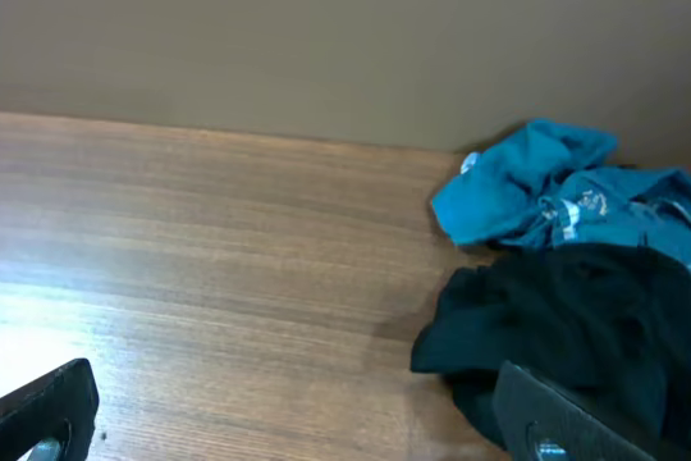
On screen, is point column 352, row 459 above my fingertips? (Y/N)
N
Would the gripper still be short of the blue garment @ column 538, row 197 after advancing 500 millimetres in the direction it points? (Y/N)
N
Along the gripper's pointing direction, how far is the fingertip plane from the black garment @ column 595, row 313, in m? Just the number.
0.180
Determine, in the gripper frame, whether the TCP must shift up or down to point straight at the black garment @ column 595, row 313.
down
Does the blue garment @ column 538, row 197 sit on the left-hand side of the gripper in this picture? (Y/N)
N
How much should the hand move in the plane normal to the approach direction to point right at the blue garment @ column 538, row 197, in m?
0.244 right, 0.080 down
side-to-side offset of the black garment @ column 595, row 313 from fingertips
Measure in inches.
8.4 right
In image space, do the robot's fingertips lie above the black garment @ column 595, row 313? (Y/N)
N
